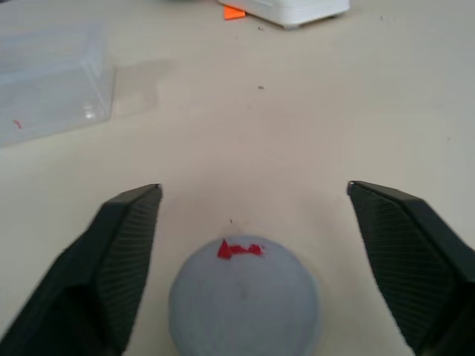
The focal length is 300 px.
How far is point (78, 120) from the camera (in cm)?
21.7
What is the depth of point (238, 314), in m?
0.094
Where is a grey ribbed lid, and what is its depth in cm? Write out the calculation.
Location: (249, 304)
Edges: (170, 295), (318, 295)
Size in pixels = 318 - 170 = 148 px
True size ≈ 5.2 cm
Distance from the camera = focal length · true size / size in pixels = 300 · 5.2 / 148 = 10.5 cm
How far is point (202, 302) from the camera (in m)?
0.098
